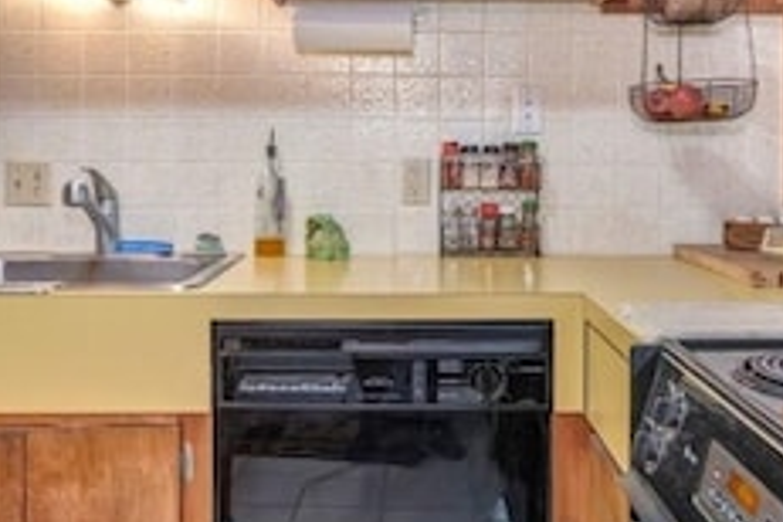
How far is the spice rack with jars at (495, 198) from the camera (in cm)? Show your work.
Edge pixels: (489, 141), (489, 256)
True size ≈ 27.2 cm
Apparent size = 256 - 141 = 115 px
Focal length ≈ 1070 px
Depth = focal length · true size / apparent size = 1070 · 27.2 / 115 = 253.1 cm
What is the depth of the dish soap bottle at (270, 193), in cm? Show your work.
Edge pixels: (273, 127), (269, 258)
True size ≈ 31.2 cm
Apparent size = √((273 - 269)² + (258 - 127)²) = 131 px
Depth = focal length · true size / apparent size = 1070 · 31.2 / 131 = 254.8 cm
